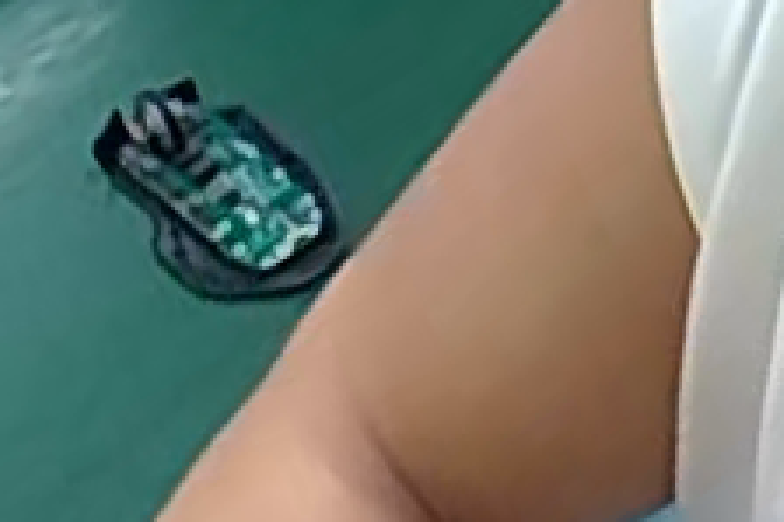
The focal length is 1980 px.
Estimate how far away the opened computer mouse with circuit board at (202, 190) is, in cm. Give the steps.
Edge pixels: (151, 88), (290, 298)
Actual size ≈ 10.5 cm
Apparent size = √((290 − 151)² + (298 − 88)²) = 252 px
Depth = focal length × actual size / apparent size = 1980 × 10.5 / 252 = 82.5 cm
